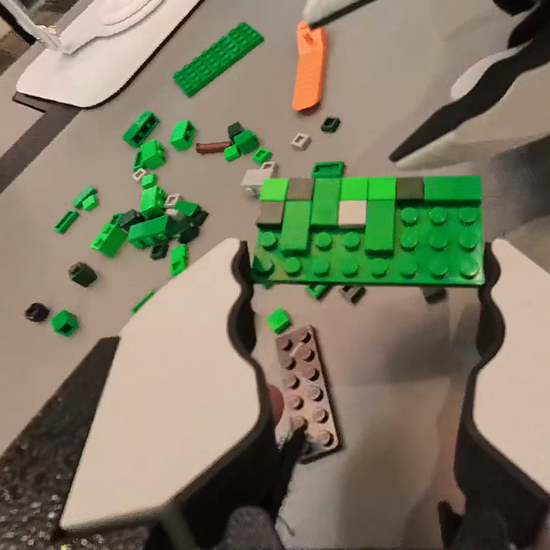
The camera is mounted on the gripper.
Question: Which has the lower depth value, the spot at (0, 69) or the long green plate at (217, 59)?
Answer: The long green plate at (217, 59), I think.

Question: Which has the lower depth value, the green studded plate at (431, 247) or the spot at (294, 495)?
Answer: The green studded plate at (431, 247), I think.

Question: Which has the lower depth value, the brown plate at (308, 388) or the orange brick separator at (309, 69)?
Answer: The brown plate, I think.

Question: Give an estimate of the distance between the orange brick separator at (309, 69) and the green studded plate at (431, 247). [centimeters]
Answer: Close to 18.0 cm.

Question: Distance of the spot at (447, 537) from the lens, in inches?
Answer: The spot at (447, 537) sits about 4.8 in away.

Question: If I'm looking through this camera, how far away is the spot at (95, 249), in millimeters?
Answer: About 265 mm.

